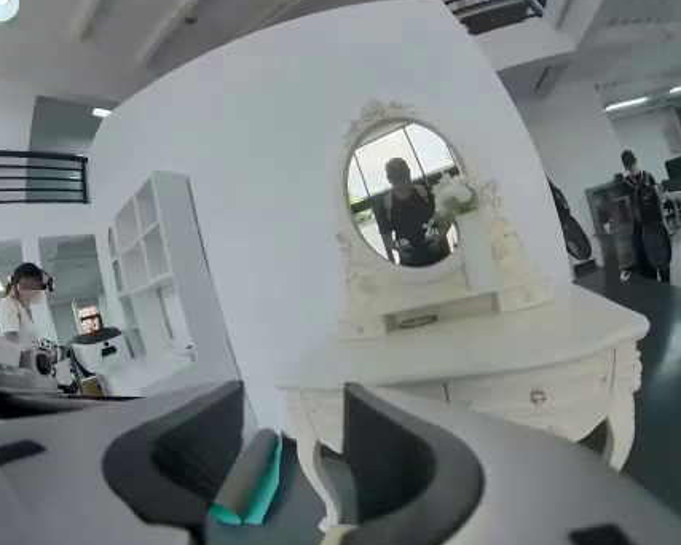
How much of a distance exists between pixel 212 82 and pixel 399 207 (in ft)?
4.490

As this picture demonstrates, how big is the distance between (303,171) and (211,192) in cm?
63.0

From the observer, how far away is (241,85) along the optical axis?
3.413 feet

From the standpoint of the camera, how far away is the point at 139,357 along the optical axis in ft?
4.959

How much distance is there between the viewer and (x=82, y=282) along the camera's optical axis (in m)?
2.998

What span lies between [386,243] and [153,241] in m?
1.372

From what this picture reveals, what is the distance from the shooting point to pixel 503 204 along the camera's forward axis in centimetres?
75.1

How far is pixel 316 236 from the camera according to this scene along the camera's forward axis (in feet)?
3.325

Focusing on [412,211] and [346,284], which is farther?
[346,284]

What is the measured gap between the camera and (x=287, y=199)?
3.410 ft

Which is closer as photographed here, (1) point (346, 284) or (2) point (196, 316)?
(1) point (346, 284)

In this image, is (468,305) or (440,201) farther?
(468,305)

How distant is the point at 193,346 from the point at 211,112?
1.390m

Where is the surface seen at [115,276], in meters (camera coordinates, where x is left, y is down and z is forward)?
(1.880, 0.040, 1.504)

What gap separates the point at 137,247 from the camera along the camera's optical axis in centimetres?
133.6

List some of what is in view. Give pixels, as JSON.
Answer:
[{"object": "oval mirror", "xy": [410, 199]}]

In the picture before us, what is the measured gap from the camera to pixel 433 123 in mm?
782

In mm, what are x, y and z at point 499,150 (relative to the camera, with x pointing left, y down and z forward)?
(-563, -411, 730)
